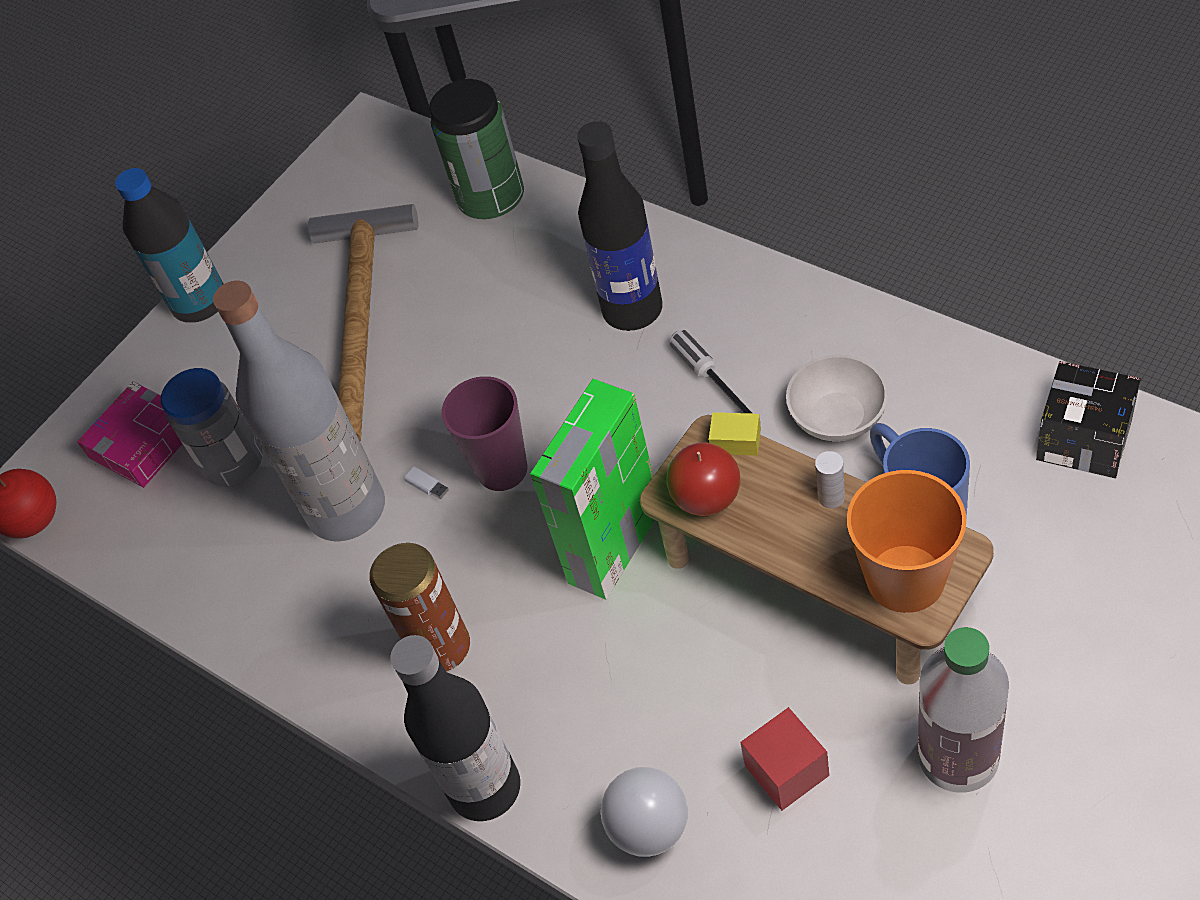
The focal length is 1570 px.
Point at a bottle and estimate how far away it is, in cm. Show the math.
Pixel: (962, 712)
Edges: (919, 708), (1005, 711)
Span in the image = sqrt((1005 - 919)^2 + (711 - 708)^2) = 86 px
True span ≈ 5.9 cm
Depth = focal length * true span / span in the image = 1570 * 5.9 / 86 = 107.7 cm
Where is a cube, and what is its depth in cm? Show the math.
Pixel: (785, 758)
Edges: (762, 726), (809, 790)
Span in the image = sqrt((809 - 762)^2 + (790 - 726)^2) = 79 px
True span ≈ 6.1 cm
Depth = focal length * true span / span in the image = 1570 * 6.1 / 79 = 121.2 cm
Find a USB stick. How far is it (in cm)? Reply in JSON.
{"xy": [426, 482], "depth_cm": 143.5}
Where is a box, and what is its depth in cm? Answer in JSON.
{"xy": [132, 436], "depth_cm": 149.4}
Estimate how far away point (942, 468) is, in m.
1.338
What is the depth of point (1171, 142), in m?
2.391
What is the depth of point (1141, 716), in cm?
121.4
